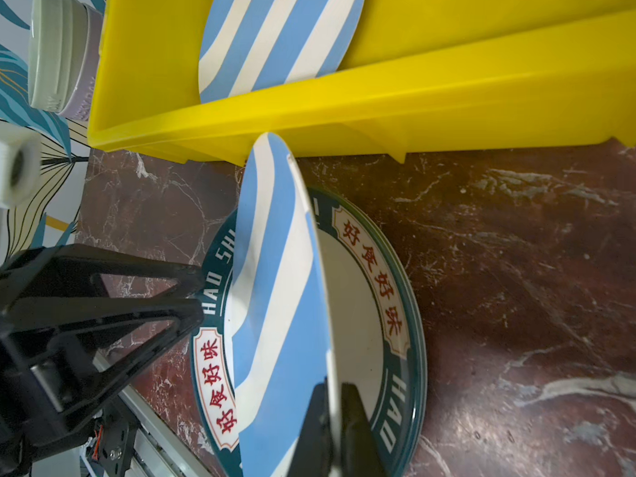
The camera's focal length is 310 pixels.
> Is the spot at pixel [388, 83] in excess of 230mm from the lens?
no
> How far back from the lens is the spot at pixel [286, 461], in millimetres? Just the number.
140
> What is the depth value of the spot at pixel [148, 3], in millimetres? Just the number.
281
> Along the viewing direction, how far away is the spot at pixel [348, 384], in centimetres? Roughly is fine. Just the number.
9
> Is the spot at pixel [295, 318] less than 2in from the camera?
no
